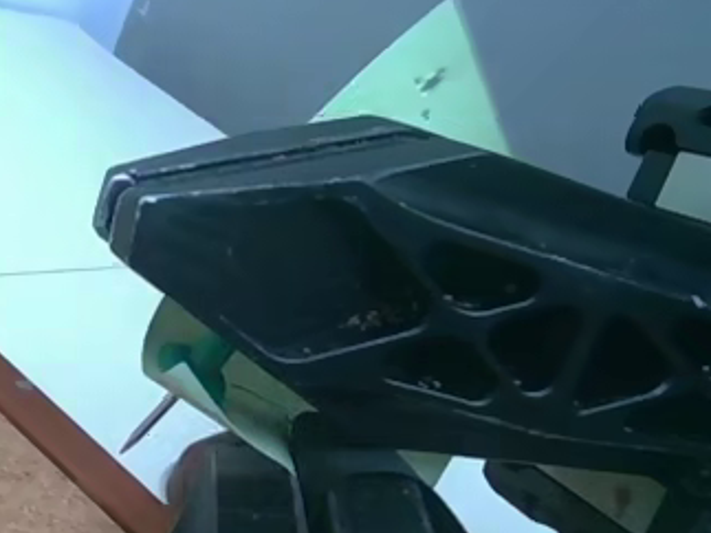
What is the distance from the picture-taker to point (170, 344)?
0.09 m

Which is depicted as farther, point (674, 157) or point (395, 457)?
point (674, 157)

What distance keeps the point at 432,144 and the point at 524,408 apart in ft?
0.09

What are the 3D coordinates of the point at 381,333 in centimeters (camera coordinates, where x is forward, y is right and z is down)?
(7.9, 0.2, 0.6)

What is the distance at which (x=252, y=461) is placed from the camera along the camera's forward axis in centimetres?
7.1

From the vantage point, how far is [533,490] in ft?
0.42

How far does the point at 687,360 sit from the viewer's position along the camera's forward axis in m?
0.09

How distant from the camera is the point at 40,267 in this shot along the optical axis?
1.153 feet

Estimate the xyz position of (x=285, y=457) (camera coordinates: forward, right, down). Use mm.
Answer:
(76, -6, 17)

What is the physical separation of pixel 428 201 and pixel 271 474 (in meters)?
0.03

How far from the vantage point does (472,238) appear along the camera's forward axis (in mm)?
79

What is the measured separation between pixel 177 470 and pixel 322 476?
0.21 metres

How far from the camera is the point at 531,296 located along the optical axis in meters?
0.08

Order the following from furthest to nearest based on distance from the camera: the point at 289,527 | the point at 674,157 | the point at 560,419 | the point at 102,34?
the point at 102,34 → the point at 674,157 → the point at 560,419 → the point at 289,527

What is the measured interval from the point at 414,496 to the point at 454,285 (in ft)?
0.07

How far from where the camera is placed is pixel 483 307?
0.08m

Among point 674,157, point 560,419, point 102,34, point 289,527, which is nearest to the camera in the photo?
point 289,527

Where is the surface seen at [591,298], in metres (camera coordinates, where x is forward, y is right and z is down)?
(0.084, 0.021, 0.003)

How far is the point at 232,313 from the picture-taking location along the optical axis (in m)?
0.07

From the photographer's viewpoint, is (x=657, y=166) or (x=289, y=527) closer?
(x=289, y=527)

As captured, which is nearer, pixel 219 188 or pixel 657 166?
pixel 219 188

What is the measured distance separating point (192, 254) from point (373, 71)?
0.04 meters

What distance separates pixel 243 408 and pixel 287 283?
1.7 centimetres
